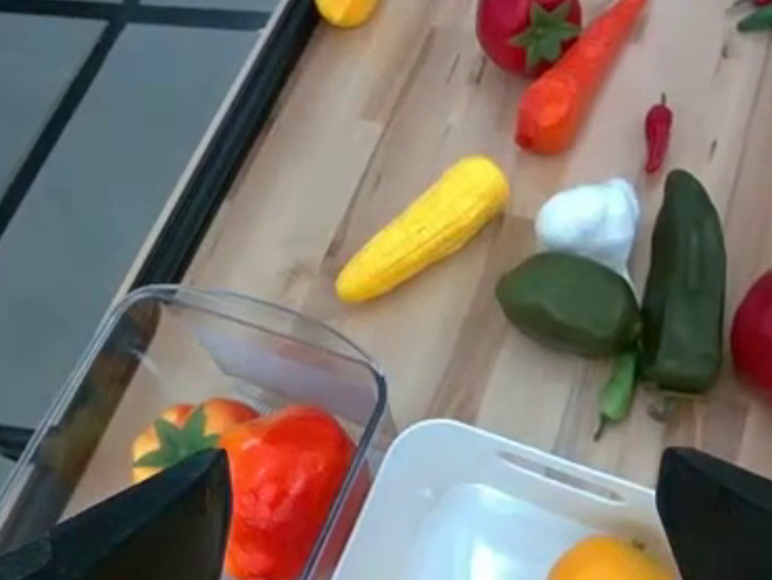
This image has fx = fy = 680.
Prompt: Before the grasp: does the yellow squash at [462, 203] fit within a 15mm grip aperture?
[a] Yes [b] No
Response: b

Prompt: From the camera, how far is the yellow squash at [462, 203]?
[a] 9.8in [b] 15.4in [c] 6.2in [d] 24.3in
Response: b

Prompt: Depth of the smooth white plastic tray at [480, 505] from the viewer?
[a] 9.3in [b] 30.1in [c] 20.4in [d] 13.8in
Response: d

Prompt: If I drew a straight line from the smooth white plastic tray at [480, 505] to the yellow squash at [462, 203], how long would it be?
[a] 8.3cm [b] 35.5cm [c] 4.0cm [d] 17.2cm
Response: d

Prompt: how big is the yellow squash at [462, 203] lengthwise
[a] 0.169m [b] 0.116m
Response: b

